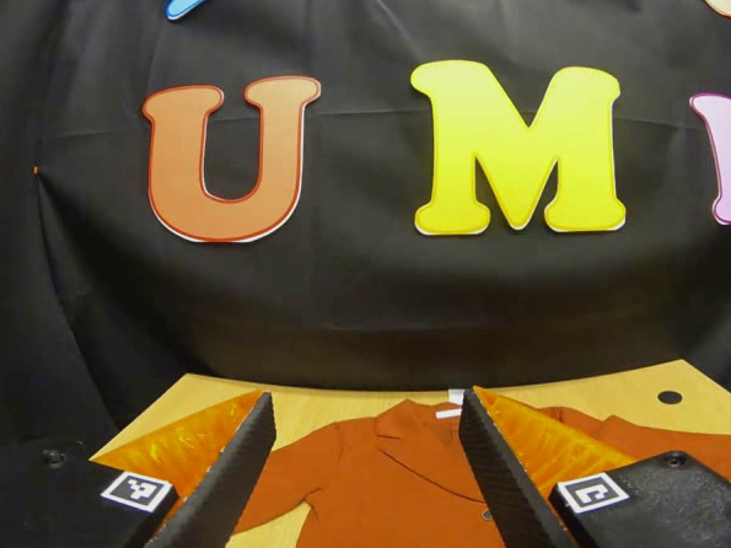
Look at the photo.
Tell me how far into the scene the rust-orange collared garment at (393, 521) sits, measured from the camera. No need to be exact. Around 0.39 meters.
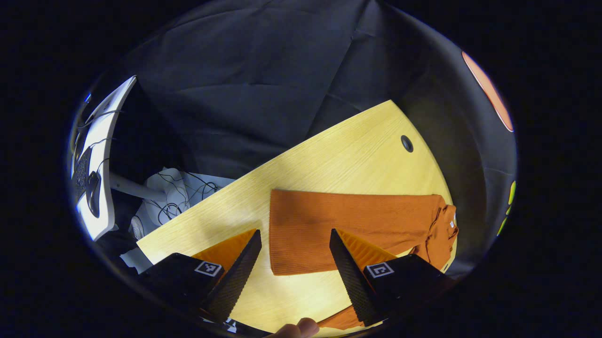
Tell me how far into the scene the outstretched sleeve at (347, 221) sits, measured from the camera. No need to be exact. Around 0.20 meters.
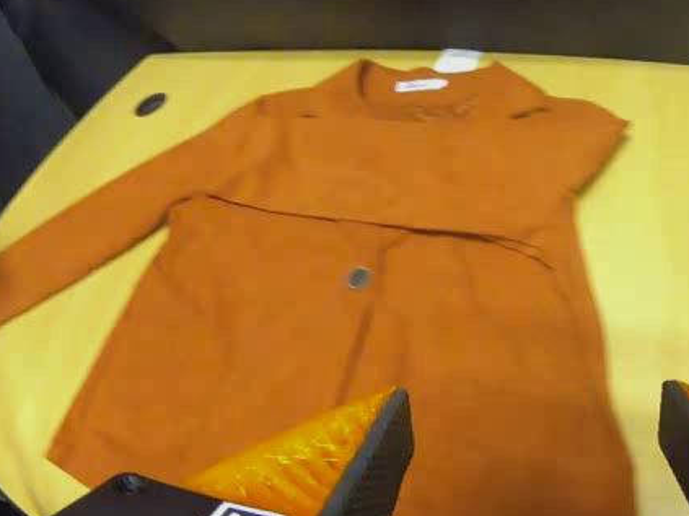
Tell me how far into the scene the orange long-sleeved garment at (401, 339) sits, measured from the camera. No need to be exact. Around 0.40 meters.
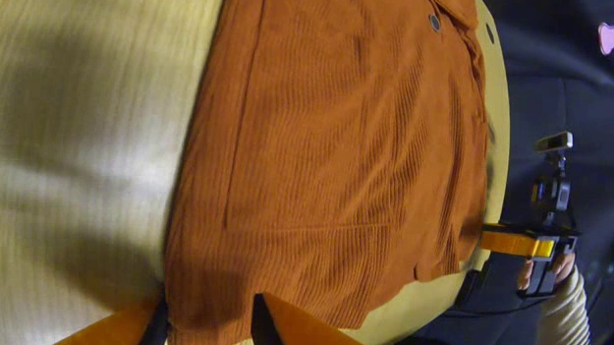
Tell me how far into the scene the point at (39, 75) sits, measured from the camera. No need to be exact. Around 0.08 meters.
